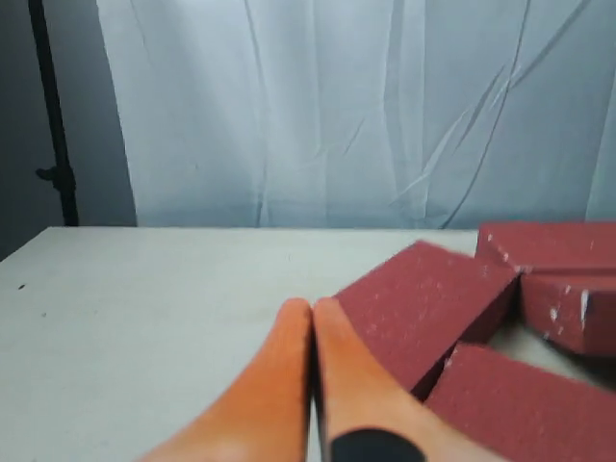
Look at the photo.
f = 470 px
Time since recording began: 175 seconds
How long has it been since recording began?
175 seconds
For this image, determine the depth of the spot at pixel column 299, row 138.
Around 0.721 m
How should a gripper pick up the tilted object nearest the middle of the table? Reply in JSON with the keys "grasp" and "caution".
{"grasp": "close the jaws on two opposite sides of the block and lift it straight up", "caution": "avoid knocking the neighbouring blocks"}
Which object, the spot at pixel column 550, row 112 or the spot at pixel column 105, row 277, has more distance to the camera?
The spot at pixel column 550, row 112
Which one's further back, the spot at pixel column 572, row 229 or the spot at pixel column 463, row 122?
The spot at pixel column 463, row 122
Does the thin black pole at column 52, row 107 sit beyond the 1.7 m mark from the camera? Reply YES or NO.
NO
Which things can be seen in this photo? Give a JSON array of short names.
["dark red blocks", "white tabletop", "pale blue-grey sheet", "black pole", "orange gripper fingers"]
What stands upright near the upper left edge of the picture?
It is a thin black pole with a small knob or clamp on it.
